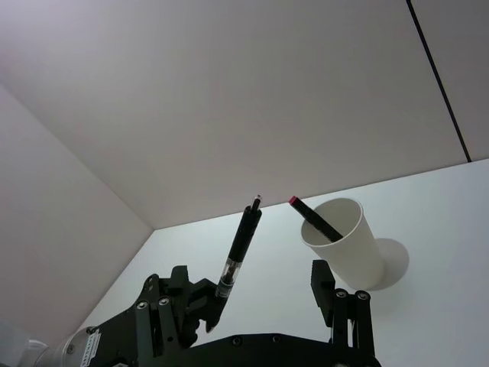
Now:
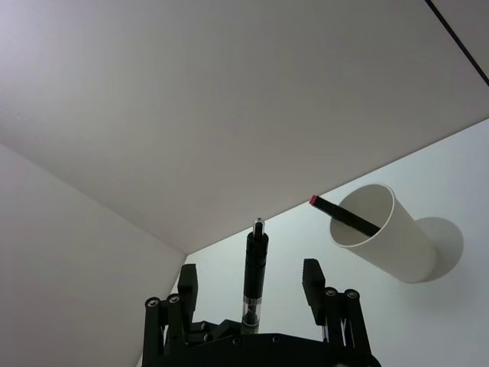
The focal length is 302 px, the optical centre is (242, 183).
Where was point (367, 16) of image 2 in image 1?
[374, 50]
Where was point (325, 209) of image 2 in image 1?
[301, 210]
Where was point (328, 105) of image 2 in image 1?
[322, 119]
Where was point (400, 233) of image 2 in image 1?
[360, 243]
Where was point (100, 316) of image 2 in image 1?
[56, 272]
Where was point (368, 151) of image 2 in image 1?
[347, 169]
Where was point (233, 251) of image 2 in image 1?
[201, 234]
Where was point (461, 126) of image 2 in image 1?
[429, 165]
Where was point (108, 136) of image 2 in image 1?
[105, 97]
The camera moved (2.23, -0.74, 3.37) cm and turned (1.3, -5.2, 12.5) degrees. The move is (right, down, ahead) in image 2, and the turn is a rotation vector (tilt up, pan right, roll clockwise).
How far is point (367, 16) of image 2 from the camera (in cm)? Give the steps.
In image 1: (374, 50)
Lens distortion: small
Without the rotation = (374, 50) rotated by (-1.3, 5.2, -12.5) degrees = (373, 24)
Parallax in y = 24 − 16 = 8 px, too small to triangulate
Depth by eye ≈ 37.6 cm
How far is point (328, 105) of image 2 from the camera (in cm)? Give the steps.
In image 1: (322, 119)
Lens distortion: small
Without the rotation = (322, 119) rotated by (-1.3, 5.2, -12.5) degrees = (336, 105)
Parallax in x = 336 − 328 = 8 px, too small to triangulate
Depth by eye ≈ 48.4 cm
